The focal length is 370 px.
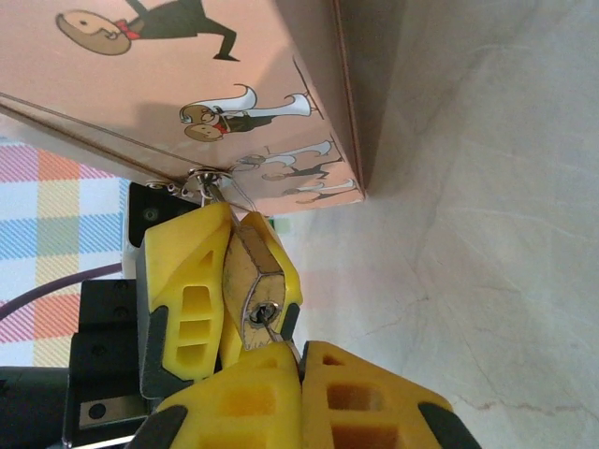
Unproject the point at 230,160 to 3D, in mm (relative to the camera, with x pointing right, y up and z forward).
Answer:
(-25, 25, 143)

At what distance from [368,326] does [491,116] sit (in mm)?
180

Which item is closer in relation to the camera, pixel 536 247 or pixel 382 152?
pixel 536 247

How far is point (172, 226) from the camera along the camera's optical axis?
130 mm

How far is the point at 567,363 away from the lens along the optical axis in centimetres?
10.9

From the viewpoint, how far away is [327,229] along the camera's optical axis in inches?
14.15

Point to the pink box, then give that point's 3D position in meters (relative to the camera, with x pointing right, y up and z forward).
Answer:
(187, 112), at (-0.030, 0.032, 0.104)

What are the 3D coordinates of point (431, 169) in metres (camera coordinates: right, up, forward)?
(0.065, 0.026, 0.173)

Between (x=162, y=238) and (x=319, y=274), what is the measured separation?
288 millimetres

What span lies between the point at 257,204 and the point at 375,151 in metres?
0.084

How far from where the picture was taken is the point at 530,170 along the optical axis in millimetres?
118

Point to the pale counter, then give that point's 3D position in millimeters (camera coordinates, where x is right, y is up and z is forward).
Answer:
[487, 234], at (73, -3, 139)

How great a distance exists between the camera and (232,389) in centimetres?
7.1

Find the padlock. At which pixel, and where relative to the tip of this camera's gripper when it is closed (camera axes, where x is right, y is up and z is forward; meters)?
[251, 271], offset (-0.014, 0.022, 0.013)

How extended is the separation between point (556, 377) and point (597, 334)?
22 millimetres

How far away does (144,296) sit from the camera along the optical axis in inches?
5.10

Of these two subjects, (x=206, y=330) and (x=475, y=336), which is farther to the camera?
(x=475, y=336)

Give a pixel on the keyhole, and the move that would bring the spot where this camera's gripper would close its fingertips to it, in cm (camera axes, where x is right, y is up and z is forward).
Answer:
(261, 313), offset (-1.2, 0.9, 1.7)

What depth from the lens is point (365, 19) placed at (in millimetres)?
235

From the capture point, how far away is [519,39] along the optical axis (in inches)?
4.65
